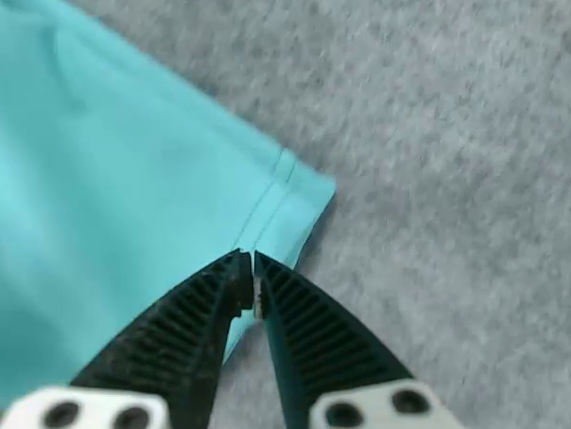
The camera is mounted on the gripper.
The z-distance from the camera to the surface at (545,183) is 0.184 meters.
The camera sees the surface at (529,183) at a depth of 0.183 meters.
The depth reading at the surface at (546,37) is 0.167 meters.
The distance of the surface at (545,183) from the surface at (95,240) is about 0.186 meters.
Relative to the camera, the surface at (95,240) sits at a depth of 0.168 meters.
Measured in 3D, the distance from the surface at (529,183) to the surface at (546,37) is 0.058 meters.
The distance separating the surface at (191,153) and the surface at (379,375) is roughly 0.109 meters.
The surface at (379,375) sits 0.087 meters from the camera.
